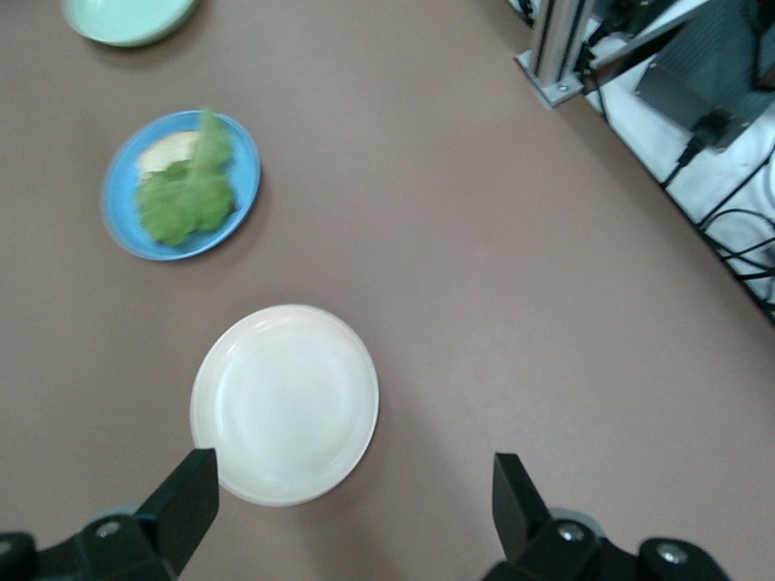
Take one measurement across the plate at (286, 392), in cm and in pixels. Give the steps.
True size ≈ 19.7 cm
Edge pixels: (234, 326), (338, 484)
Apparent size = √((338 − 234)² + (484 − 326)²) = 189 px
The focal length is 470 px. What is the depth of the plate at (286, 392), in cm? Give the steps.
Distance = focal length × true size ÷ apparent size = 470 × 19.7 ÷ 189 = 49.0 cm
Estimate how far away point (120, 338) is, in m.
0.549
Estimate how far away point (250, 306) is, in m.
0.535
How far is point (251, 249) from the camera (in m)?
0.554
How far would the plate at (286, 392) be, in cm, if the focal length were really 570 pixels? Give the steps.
Distance = focal length × true size ÷ apparent size = 570 × 19.7 ÷ 189 = 59.4 cm
